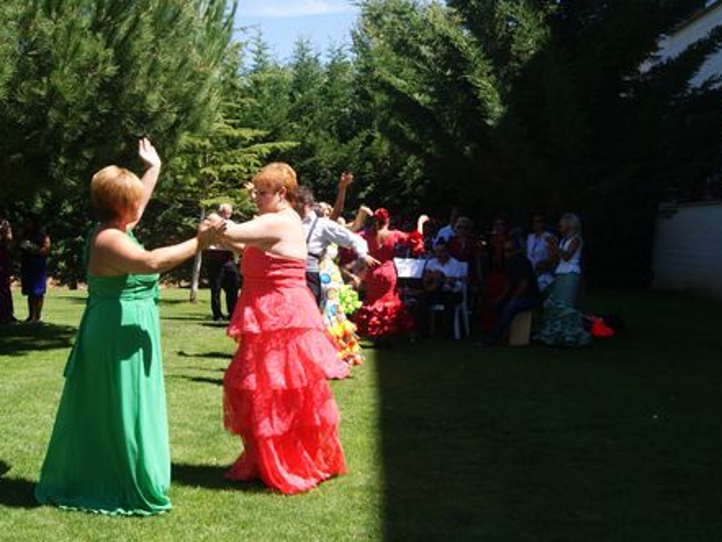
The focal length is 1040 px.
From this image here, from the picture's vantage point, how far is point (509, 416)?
818 centimetres

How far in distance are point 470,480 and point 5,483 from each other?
8.72ft

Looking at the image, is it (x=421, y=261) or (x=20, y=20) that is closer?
(x=20, y=20)

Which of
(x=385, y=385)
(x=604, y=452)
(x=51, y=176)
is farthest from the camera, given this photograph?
(x=51, y=176)

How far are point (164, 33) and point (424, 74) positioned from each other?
12.9ft

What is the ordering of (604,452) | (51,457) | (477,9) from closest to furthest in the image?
(51,457) < (604,452) < (477,9)

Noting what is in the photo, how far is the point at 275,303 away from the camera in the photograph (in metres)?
5.87

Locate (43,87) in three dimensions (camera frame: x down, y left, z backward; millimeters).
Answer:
(-1940, 3360, -10988)

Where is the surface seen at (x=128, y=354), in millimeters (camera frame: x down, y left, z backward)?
(418, 1165, -5223)

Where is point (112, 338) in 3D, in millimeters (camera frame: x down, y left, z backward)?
(337, 1248, -5225)

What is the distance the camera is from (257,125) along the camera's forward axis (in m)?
26.7

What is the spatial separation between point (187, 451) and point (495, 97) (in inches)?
311

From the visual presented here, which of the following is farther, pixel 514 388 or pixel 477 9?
pixel 477 9

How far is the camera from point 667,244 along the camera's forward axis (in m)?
23.1

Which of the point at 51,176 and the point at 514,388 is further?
the point at 51,176

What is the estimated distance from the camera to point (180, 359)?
37.7 ft

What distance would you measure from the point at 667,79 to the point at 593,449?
769 centimetres

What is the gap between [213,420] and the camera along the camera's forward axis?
26.0ft

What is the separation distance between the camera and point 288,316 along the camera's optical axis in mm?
5860

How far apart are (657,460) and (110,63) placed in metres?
7.50

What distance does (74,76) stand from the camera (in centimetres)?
1103

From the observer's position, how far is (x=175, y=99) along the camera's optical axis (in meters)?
12.5

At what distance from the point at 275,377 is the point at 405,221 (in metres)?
20.1
